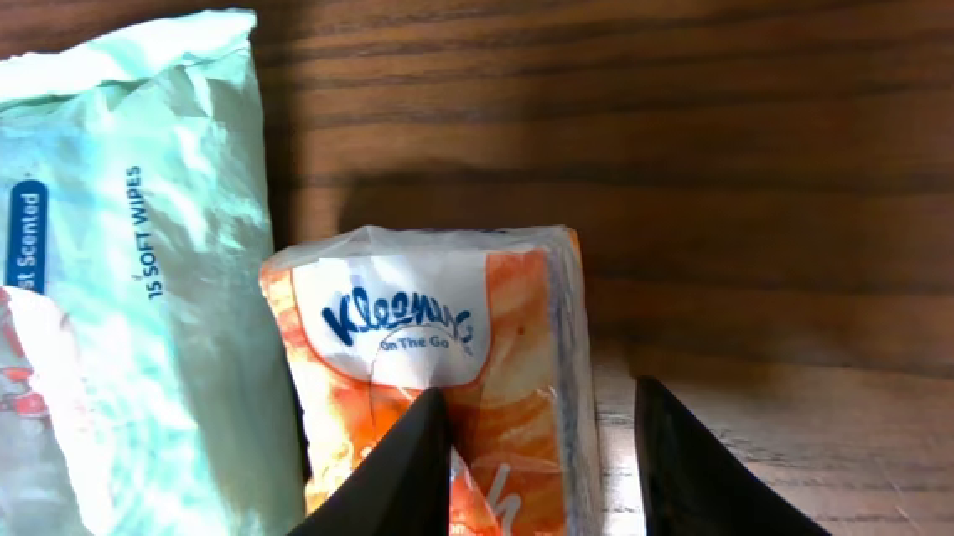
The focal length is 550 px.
Prompt: If the robot must leave behind whichever item appears nearer the top of the photo, which of the Kleenex pack @ (x=435, y=335) or the wipes pack @ (x=133, y=235) does it take?
A: the wipes pack B: the Kleenex pack
Response: B

Prompt: Looking from the camera, where would a wedge on the Kleenex pack @ (x=435, y=335) stop it from drifting sideways into the wipes pack @ (x=133, y=235), left or right?
A: left B: right
Response: A

Prompt: If I crop a thin strip at a time from the right side, which of the Kleenex pack @ (x=435, y=335) or the wipes pack @ (x=133, y=235) stays in the picture longer?
A: the Kleenex pack B: the wipes pack
Response: B

